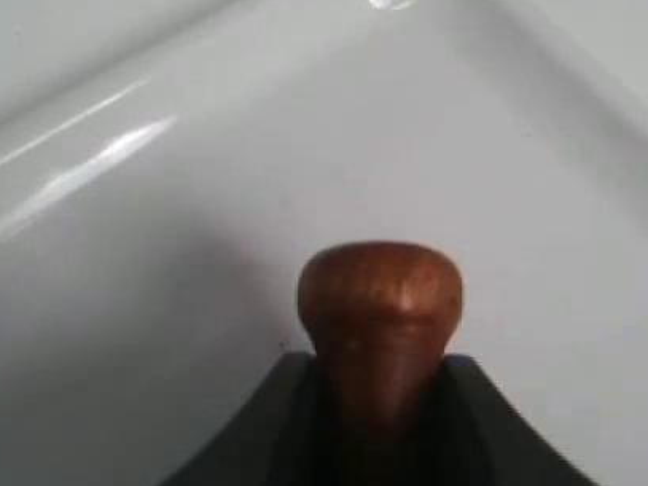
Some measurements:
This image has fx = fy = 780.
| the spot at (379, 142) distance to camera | 0.18 m |
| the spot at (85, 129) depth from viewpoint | 0.17 m |
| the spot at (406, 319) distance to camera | 0.11 m |
